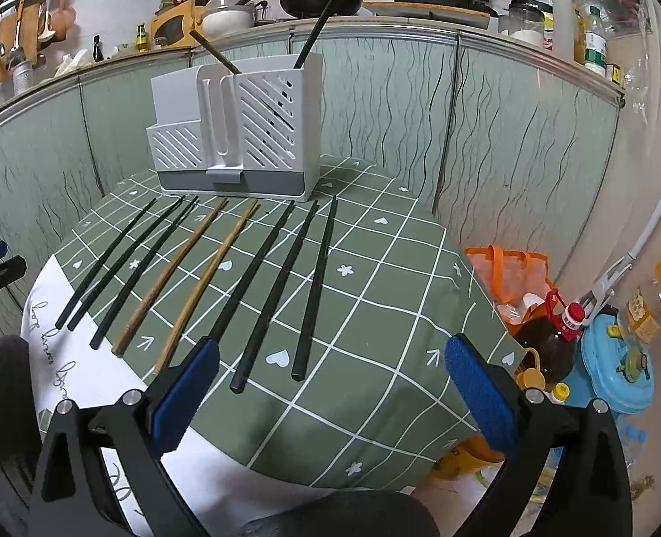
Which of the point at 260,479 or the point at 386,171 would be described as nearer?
the point at 260,479

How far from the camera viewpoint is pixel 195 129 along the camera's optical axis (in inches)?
11.38

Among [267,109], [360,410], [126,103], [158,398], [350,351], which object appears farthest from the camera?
[126,103]

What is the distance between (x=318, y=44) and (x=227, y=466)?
827 millimetres

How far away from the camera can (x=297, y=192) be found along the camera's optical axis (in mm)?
331

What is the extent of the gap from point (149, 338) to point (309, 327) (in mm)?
126

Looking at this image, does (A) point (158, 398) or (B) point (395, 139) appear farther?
(B) point (395, 139)

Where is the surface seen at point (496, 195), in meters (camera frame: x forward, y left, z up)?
(0.592, -0.414, 0.180)

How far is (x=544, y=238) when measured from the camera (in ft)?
1.911

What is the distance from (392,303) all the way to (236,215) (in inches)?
8.09

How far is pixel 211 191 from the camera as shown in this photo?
349 mm

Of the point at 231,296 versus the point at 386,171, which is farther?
the point at 386,171

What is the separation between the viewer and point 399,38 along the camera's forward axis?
47.5 cm

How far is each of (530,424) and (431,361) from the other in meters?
0.134

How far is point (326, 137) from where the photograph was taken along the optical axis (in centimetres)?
72.8

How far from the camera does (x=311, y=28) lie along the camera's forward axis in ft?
1.752

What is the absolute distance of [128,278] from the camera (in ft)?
0.736

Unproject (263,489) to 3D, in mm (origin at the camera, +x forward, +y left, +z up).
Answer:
(119, 38, -127)

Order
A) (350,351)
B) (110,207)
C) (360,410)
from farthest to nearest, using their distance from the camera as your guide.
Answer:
(110,207), (350,351), (360,410)

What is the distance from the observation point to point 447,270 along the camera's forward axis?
238mm

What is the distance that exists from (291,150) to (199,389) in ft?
0.894

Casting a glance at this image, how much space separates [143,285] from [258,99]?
0.227 metres

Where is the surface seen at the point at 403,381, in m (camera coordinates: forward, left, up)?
(0.167, -0.047, -0.073)
